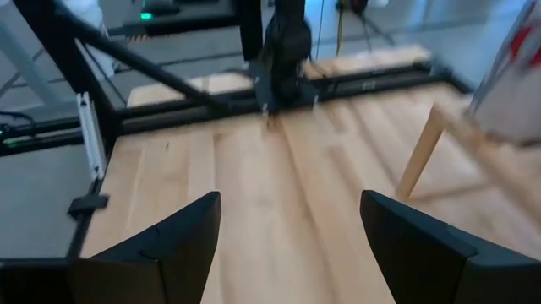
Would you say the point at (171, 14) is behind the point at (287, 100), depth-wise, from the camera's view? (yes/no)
Yes.

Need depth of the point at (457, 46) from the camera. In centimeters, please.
The point at (457, 46) sits about 247.8 cm away.

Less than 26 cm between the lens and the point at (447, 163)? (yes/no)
No.

